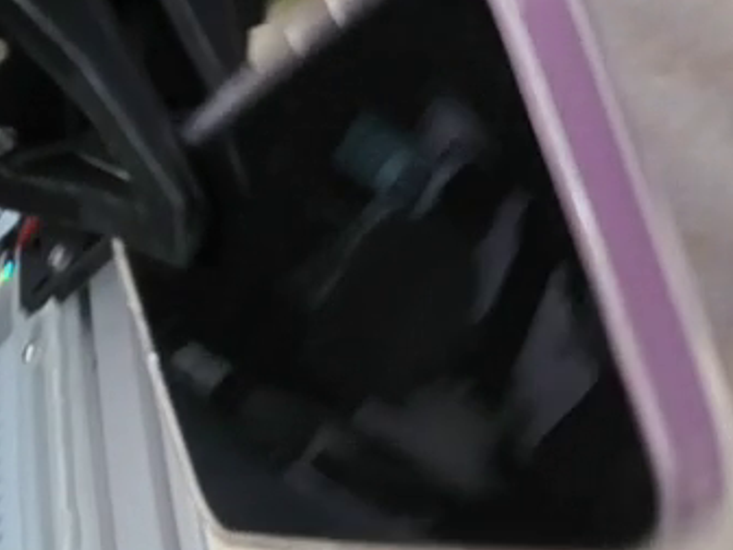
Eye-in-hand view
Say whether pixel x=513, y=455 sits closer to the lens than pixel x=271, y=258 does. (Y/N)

Y

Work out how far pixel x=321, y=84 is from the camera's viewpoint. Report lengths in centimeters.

13.9 centimetres

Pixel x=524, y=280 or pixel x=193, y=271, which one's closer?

Pixel x=524, y=280

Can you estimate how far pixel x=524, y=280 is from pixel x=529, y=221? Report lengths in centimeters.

0.7 centimetres

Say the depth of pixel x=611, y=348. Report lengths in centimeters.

10.8 centimetres

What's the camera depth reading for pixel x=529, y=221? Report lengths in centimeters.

11.3 centimetres

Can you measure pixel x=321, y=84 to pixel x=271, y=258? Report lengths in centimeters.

3.6 centimetres

